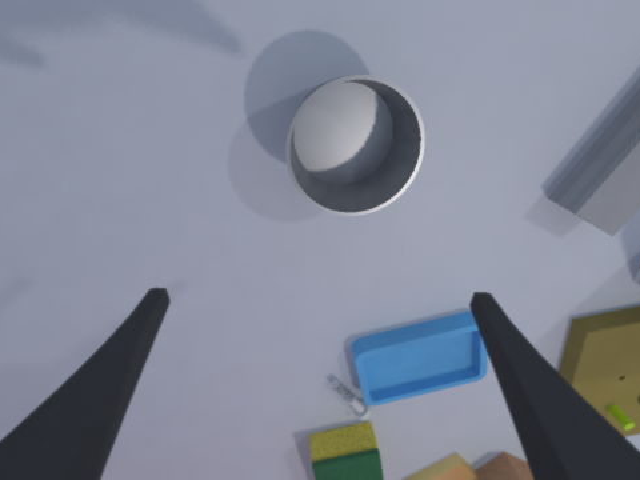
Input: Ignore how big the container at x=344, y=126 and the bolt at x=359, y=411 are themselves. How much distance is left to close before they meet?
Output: 7 in
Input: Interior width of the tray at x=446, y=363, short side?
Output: 2 in
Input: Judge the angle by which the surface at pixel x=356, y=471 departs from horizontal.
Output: 0 deg
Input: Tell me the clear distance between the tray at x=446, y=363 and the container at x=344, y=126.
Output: 5 in
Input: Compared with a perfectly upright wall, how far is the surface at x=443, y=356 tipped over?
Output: 90 deg
